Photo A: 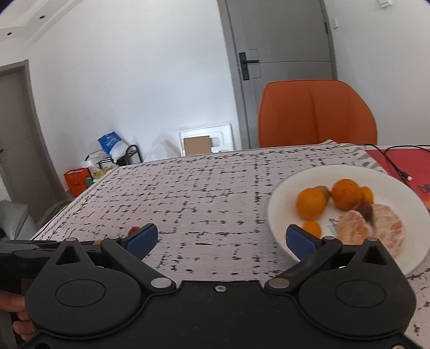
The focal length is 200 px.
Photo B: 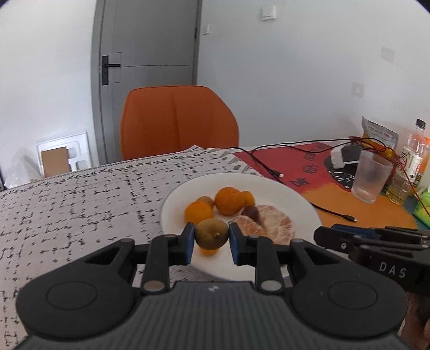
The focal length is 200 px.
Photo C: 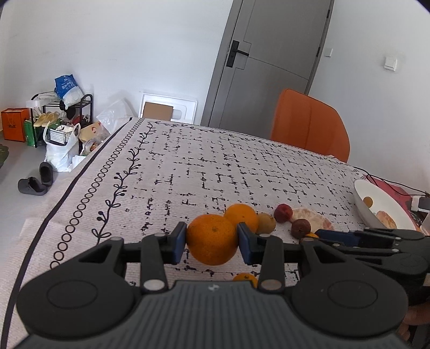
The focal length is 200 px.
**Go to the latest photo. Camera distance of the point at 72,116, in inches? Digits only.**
52.9

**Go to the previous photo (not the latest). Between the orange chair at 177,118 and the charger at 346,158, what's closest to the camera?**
charger

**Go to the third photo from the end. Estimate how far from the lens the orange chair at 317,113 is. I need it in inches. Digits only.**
26.2

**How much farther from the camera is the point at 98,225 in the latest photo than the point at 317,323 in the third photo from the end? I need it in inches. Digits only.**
5.5

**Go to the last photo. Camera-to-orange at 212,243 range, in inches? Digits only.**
4.8

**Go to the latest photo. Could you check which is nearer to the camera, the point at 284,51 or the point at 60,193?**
point at 60,193

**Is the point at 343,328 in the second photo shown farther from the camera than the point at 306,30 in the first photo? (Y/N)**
N

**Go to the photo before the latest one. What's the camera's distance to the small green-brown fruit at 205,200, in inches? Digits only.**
10.9

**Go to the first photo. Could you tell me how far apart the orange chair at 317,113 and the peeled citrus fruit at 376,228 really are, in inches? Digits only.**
24.0

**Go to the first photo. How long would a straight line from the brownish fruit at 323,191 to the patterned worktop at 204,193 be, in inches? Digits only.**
7.5

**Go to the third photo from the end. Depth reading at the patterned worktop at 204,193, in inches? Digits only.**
13.2

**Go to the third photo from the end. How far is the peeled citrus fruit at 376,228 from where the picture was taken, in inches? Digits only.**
6.7

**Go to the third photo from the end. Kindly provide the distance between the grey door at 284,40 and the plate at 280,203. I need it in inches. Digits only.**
62.5

